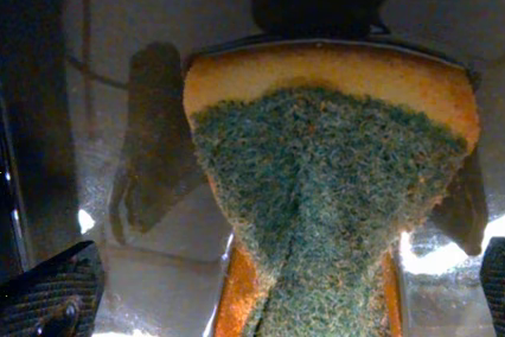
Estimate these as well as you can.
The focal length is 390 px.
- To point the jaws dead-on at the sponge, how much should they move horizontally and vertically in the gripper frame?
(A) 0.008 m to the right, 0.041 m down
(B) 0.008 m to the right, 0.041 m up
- (B) 0.008 m to the right, 0.041 m up
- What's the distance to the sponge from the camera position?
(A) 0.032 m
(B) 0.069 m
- (B) 0.069 m
